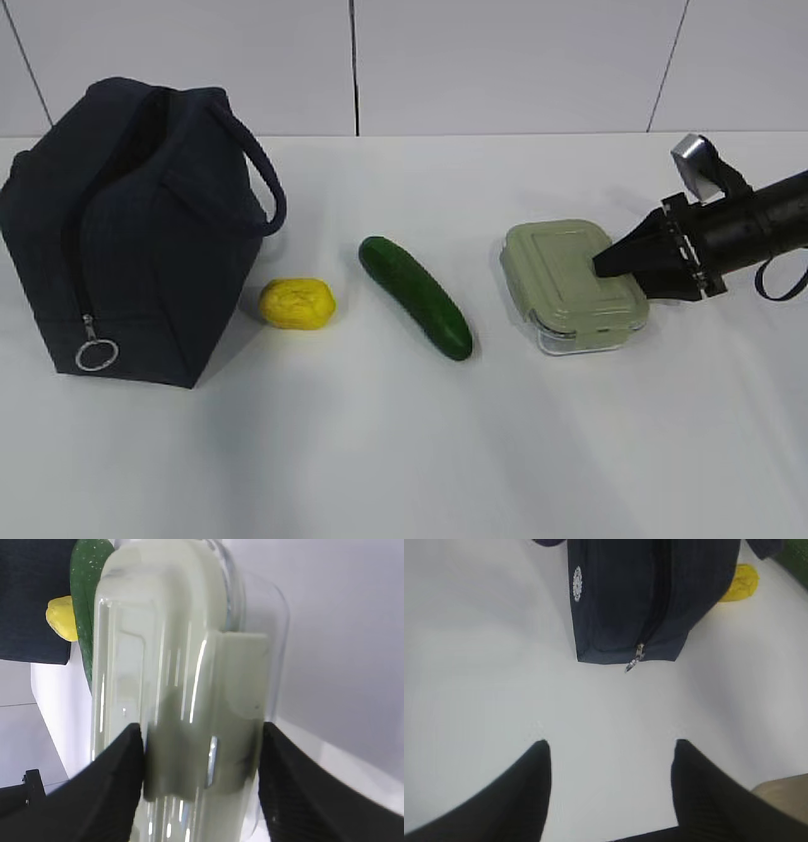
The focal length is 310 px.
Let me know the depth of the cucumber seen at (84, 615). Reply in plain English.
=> About 267 mm.
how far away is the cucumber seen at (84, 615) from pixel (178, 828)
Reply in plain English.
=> It's about 213 mm.
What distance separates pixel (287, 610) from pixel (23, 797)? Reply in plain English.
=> Looks like 686 mm.
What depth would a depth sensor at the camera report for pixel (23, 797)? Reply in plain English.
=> Roughly 626 mm.
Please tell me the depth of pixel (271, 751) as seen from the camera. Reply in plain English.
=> Maybe 102 mm.
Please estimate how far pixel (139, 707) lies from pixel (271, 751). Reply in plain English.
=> The distance is about 54 mm.
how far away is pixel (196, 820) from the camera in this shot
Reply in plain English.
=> Looks like 104 mm.
